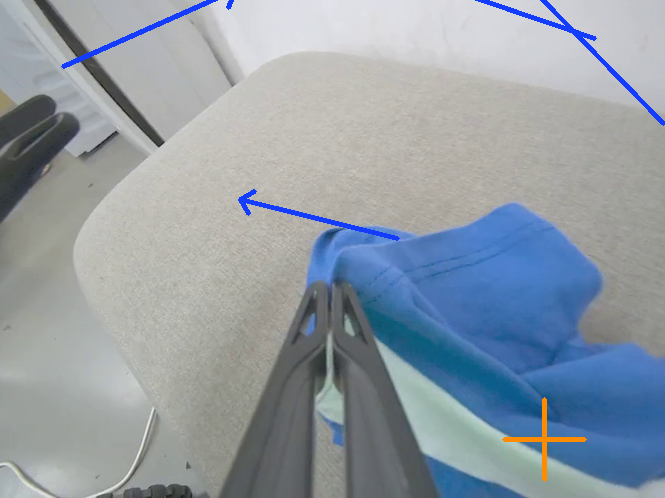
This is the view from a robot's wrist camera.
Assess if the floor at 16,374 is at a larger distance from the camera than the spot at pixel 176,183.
Yes.
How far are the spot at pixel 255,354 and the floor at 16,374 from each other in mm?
1137mm.
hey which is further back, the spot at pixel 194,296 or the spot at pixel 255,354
The spot at pixel 194,296.
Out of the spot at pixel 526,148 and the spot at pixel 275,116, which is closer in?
The spot at pixel 526,148.
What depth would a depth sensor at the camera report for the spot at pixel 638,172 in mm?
249mm.
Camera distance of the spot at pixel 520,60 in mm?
490mm.
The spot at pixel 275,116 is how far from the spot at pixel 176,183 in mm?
147mm.
